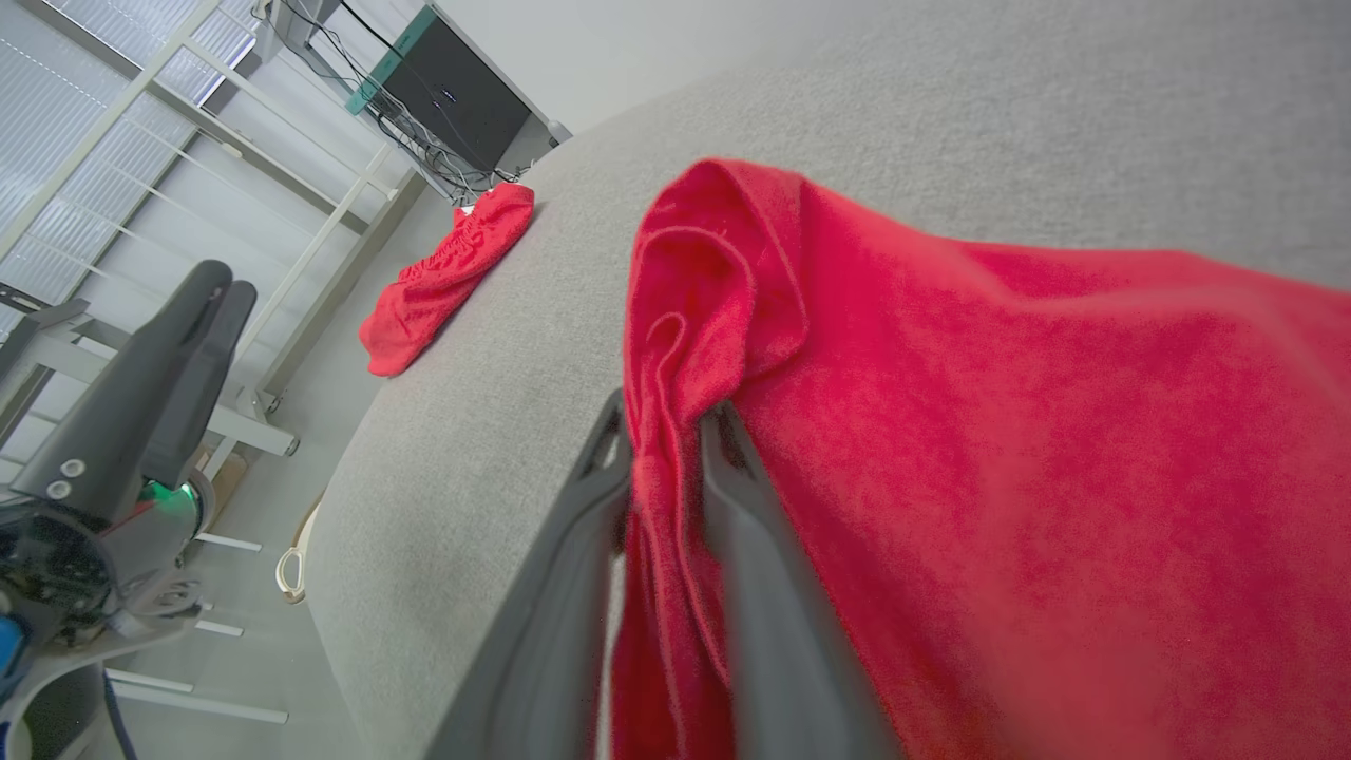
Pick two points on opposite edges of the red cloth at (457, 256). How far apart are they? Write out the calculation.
Real size ≈ 20.2 cm
Edges: (370, 359), (519, 184)
Size in the image = √((519 - 370)² + (359 - 184)²) = 230 px
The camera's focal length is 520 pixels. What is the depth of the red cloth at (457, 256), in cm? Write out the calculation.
Depth = focal length · real size / size in the image = 520 · 20.2 / 230 = 45.7 cm
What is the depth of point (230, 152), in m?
2.832
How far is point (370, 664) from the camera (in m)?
0.271
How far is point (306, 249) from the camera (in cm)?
317.4
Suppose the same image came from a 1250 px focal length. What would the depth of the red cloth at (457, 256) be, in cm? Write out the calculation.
Depth = focal length · real size / size in the image = 1250 · 20.2 / 230 = 109.8 cm
